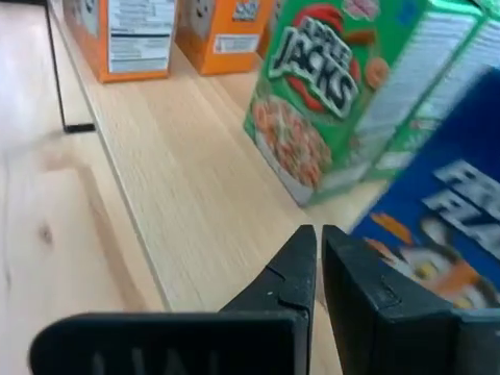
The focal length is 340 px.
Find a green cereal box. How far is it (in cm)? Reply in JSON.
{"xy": [360, 52], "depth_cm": 13.8}
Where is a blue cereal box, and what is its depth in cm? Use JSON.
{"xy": [495, 222], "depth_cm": 9.5}
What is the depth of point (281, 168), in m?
0.20
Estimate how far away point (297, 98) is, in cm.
17.4
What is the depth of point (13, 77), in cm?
36.6
